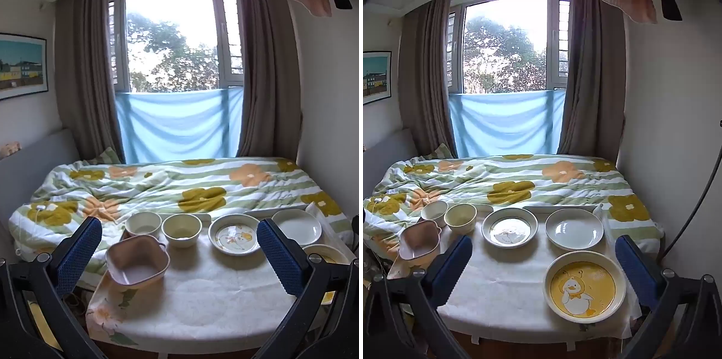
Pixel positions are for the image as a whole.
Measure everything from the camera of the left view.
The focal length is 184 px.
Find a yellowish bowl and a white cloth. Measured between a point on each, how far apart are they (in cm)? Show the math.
Yellowish bowl: pixel (182, 228), depth: about 56.5 cm
White cloth: pixel (210, 291), depth: about 37.5 cm
Gap across the image: about 13.2 cm
Depth gap = 56.5 - 37.5 = 19.0 cm
Distance = sqrt(gap across the image^2 + depth gap^2) = sqrt(13.2^2 + 19.0^2) = 23.1 cm
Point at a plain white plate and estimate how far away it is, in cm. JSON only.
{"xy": [297, 226], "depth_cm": 54.0}
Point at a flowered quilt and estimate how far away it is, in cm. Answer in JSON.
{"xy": [168, 187], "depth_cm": 123.5}
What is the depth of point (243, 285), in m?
0.380
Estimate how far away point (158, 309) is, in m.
0.333
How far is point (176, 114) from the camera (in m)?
1.701
